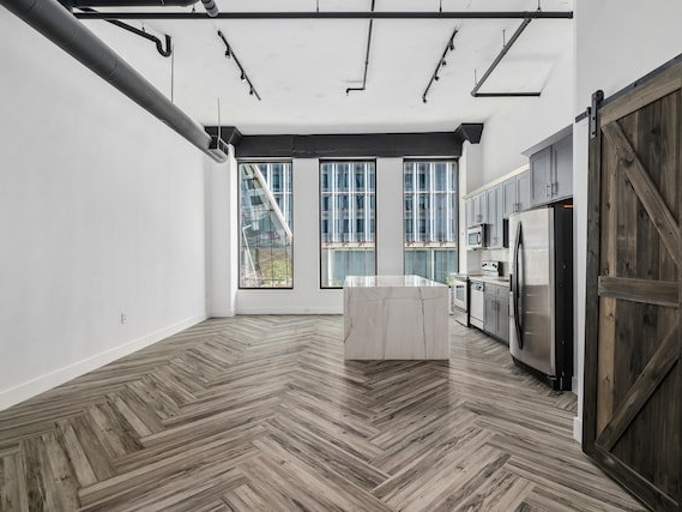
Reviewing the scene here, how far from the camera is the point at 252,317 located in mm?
7429

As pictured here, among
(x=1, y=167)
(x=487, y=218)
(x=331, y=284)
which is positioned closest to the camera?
(x=1, y=167)

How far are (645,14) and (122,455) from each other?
3933mm

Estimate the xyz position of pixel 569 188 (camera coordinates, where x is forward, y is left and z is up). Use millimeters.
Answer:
(3943, -2485, 727)

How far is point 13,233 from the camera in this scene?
317 cm

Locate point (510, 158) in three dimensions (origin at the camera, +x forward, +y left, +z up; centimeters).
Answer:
(602, -280, 160)

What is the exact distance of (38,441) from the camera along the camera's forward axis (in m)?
2.51

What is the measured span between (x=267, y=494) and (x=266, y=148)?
681cm

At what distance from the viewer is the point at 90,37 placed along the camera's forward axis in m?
3.09

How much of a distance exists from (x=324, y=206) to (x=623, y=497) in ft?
22.1

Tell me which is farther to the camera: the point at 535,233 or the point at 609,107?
the point at 535,233

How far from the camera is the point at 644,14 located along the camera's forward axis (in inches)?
76.1

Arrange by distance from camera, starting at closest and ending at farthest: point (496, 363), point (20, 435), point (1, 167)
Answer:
point (20, 435) < point (1, 167) < point (496, 363)

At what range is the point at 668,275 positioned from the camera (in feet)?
5.67

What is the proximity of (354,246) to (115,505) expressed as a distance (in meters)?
6.42

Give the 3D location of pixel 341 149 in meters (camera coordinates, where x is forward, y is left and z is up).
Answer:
(7.58, -0.01, 2.19)

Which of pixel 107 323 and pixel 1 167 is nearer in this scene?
pixel 1 167

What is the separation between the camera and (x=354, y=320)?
432 centimetres

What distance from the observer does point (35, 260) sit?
337 cm

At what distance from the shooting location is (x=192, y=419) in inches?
111

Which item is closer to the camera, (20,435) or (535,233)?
(20,435)

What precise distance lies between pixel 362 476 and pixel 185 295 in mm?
5227

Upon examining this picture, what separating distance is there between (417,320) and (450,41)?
126 inches
